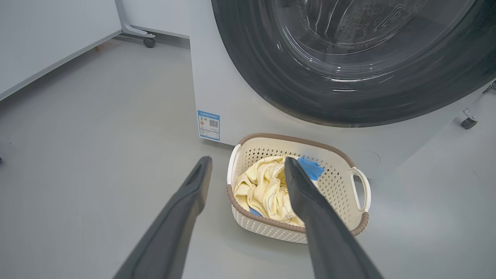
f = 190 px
[request] Could you tell me whether the blue sticker would fit into a gap 46mm wide? (yes/no)
[reply] no
[request] When you look at this photo, can you tell me which of the two, the door or the blue sticker, is positioned farther away from the camera that took it?
[reply] blue sticker
[request] I want to know how far the basket is from the camera. Measure in millimeters. Roughly is fine. Digits only.
[reply] 465
[request] Judging from the image, how far is the basket from the door in millimeters? Roughly is fine. Digits only.
[reply] 211
